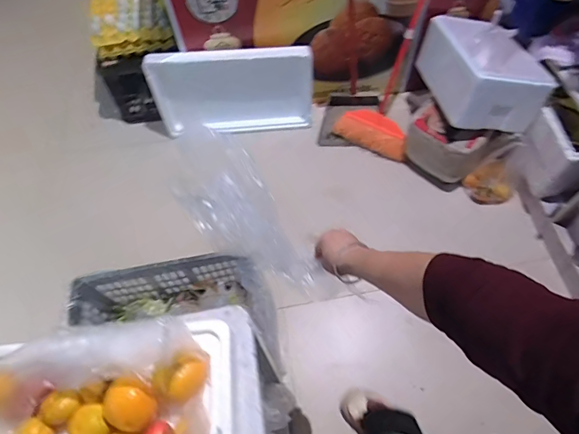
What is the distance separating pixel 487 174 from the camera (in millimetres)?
1556

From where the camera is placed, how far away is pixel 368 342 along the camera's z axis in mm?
1309

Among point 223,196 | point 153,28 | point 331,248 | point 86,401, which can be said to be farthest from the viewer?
point 153,28

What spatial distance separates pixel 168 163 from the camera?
1.744 m

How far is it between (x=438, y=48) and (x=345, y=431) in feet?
4.139

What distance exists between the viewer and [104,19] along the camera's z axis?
141.8cm

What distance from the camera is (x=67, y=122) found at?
1995 mm

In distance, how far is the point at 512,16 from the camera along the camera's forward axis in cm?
123.1

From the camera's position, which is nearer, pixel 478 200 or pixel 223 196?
pixel 223 196

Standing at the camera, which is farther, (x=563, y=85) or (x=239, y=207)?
(x=563, y=85)

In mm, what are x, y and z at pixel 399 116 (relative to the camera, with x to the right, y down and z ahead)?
(500, -455, 1779)

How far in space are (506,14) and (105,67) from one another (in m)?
1.388

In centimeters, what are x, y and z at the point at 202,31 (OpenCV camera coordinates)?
(-27.3, -59.3, 131.8)

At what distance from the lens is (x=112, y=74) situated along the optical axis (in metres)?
1.537

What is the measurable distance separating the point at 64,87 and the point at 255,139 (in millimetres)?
1018

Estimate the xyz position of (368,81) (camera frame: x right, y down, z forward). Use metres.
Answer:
(0.327, -0.563, 1.643)

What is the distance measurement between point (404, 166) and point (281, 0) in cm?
77.9

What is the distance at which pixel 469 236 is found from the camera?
165.2 cm

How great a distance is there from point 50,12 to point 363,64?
1452mm

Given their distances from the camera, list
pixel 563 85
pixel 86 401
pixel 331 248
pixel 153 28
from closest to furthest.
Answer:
pixel 86 401 < pixel 331 248 < pixel 563 85 < pixel 153 28

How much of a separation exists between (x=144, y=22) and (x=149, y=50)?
87mm

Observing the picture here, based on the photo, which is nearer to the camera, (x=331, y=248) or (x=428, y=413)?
(x=331, y=248)

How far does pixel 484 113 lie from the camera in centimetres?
129.8
